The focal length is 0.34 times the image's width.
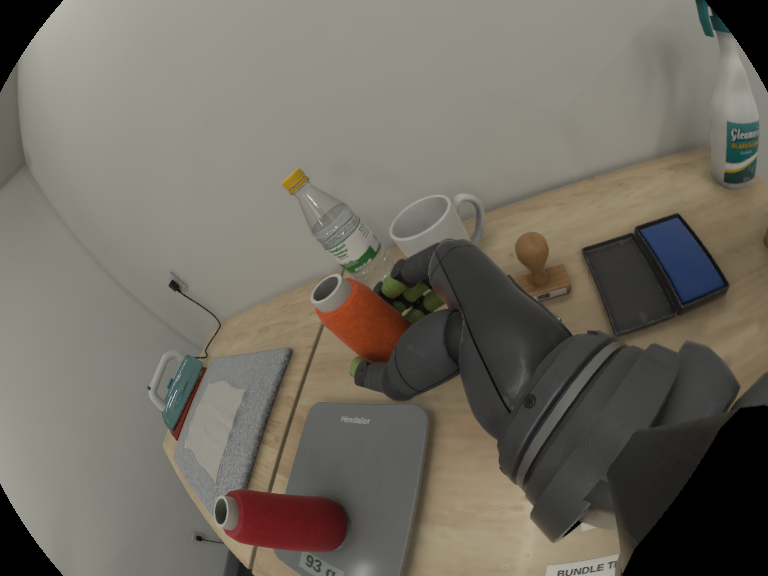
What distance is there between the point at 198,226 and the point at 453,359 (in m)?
0.665

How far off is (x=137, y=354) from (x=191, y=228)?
3.906 feet

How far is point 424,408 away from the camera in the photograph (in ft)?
0.726

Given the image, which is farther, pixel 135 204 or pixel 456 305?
pixel 135 204

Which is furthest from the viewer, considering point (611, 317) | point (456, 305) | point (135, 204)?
point (135, 204)

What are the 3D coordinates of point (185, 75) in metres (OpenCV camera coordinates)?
(-0.333, -0.357, 0.237)

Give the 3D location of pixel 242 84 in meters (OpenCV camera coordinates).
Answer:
(-0.212, -0.305, 0.263)

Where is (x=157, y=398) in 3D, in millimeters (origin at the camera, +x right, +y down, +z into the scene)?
(-731, 357, 557)

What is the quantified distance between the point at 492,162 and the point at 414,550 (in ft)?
1.485

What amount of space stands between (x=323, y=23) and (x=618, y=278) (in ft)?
1.450

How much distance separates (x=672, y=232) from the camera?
14.4cm

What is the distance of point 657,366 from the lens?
1.32 inches

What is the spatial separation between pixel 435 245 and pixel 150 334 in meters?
1.751

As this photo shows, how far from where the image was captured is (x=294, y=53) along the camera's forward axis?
0.754ft

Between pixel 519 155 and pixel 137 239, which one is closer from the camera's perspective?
pixel 519 155

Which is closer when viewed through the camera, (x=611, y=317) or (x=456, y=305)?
(x=456, y=305)

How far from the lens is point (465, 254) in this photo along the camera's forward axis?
0.117 m

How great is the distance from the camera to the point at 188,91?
26.1 cm

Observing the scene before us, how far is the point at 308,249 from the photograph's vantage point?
1.689 ft

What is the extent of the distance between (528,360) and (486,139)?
328 millimetres

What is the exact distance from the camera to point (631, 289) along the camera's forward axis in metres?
0.166

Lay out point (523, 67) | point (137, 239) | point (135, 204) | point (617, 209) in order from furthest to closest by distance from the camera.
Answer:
1. point (137, 239)
2. point (135, 204)
3. point (617, 209)
4. point (523, 67)

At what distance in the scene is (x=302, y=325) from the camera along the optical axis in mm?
483
